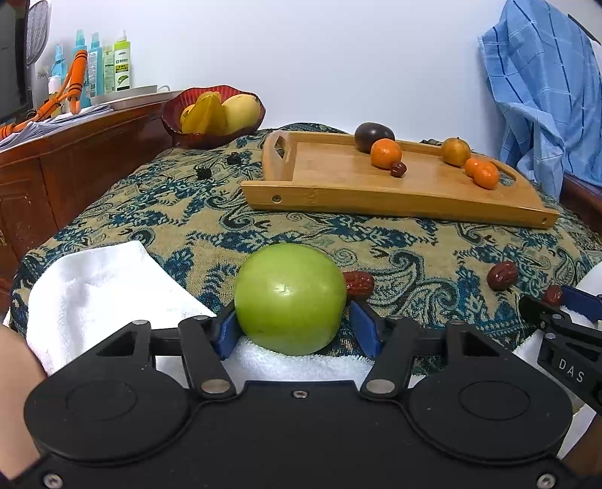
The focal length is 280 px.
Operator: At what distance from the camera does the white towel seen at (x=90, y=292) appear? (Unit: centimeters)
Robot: The depth is 14.4 cm.
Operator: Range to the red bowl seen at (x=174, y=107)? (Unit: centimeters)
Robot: It's about 51.7 cm away.
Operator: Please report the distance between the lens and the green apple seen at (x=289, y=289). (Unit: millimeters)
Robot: Depth: 116 mm.
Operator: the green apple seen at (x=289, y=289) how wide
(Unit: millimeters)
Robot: roughly 51 mm
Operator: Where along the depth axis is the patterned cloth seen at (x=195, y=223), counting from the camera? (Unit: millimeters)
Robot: It's roughly 239 mm from the lens.
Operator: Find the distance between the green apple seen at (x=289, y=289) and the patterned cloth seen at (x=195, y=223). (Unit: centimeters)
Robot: Roughly 15.5 cm.
